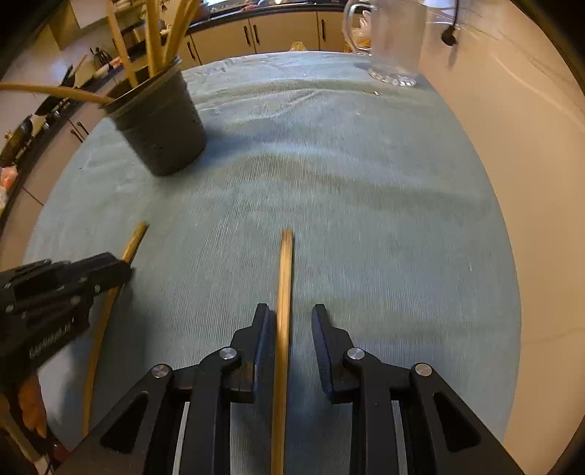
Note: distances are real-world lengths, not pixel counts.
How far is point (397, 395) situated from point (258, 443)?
9.1 cm

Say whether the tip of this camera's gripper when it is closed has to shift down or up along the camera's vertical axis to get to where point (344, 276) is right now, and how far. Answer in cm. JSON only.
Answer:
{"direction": "up", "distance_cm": 2.2}

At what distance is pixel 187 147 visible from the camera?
0.178 meters

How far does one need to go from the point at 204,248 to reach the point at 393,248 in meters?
0.130

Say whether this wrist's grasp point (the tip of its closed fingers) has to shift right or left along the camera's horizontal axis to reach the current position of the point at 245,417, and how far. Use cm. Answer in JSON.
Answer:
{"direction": "left", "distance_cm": 2.6}

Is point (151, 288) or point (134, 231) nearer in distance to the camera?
point (151, 288)

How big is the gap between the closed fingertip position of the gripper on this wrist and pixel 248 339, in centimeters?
4.3

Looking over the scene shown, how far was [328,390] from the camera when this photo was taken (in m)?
0.066

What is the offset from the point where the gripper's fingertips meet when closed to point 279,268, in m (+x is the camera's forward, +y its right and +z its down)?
(0.010, -0.006, -0.026)

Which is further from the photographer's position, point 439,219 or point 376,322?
point 439,219

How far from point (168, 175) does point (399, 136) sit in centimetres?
23.0

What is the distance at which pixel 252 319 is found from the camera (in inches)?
5.06

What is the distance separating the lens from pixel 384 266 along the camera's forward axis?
13.2 cm

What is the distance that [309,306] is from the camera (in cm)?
12.8

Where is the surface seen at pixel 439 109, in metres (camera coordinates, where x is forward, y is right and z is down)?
(0.202, 0.202, -0.190)

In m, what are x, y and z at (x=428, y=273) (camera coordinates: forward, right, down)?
(0.127, 0.092, 0.014)

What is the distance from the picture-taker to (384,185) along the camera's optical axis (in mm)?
157

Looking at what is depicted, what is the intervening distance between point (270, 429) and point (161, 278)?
4.95 inches

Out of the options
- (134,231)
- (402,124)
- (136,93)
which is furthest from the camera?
(402,124)

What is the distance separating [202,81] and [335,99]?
251mm

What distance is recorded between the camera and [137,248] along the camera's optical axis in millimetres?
159

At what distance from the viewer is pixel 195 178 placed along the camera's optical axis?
0.181 metres

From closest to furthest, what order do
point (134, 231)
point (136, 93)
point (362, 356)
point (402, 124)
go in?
1. point (362, 356)
2. point (136, 93)
3. point (134, 231)
4. point (402, 124)

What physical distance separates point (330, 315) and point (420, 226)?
0.091 meters

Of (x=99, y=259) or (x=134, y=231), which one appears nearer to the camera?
(x=99, y=259)

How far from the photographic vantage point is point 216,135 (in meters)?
0.204

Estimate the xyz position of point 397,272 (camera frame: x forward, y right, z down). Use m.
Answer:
(0.130, 0.070, 0.013)
